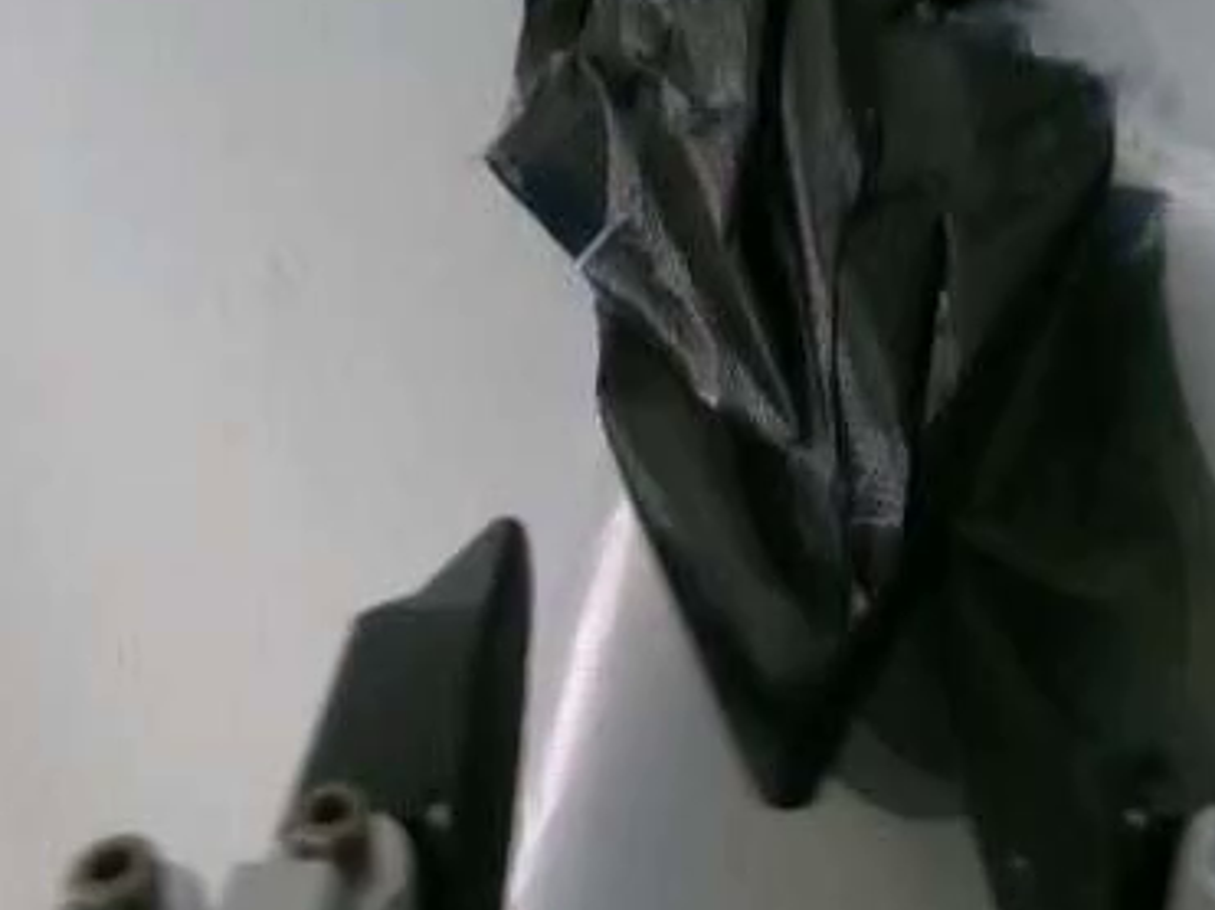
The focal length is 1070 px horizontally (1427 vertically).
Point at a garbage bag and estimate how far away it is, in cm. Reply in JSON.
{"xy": [895, 423], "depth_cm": 10.4}
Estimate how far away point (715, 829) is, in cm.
15.9
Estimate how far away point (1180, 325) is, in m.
0.116
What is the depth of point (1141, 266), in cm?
11.6
